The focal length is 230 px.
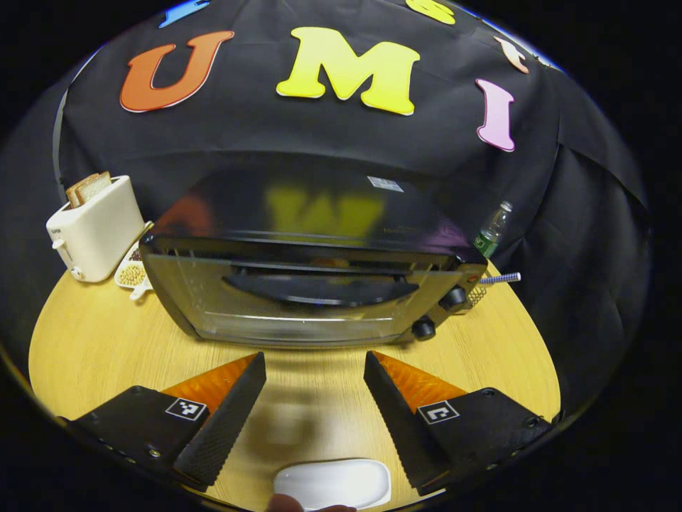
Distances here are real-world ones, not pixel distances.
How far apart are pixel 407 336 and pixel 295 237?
0.21 meters

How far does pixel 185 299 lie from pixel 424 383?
0.680 feet

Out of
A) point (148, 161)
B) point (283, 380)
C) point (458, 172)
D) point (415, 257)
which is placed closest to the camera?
point (415, 257)

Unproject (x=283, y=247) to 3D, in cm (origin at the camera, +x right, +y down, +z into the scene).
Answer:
(-3.9, -0.6, 15.1)

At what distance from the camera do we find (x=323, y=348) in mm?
264

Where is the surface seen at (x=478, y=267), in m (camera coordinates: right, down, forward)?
(0.132, 0.012, 0.190)

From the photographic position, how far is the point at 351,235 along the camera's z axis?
17.1 cm

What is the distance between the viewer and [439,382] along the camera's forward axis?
0.10 m

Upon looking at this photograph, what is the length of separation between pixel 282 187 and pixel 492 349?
439 millimetres

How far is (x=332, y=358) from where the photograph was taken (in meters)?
0.27

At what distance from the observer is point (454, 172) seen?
0.54 m

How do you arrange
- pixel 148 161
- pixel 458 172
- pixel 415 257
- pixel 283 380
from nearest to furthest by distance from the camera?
pixel 415 257
pixel 283 380
pixel 148 161
pixel 458 172

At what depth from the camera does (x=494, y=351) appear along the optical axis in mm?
303

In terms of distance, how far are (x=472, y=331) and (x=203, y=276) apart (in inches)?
16.30

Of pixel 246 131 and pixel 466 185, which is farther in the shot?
pixel 466 185

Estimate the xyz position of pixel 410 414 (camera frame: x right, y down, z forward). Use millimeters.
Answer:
(32, 76, 71)

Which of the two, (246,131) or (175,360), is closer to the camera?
(175,360)

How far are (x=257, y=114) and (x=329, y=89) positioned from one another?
6.71 inches

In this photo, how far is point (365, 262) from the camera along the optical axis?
169mm

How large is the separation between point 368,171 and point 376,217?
35.7 cm

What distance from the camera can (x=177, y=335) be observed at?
233 mm

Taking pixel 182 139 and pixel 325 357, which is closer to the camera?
pixel 325 357

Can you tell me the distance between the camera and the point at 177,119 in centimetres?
31.6
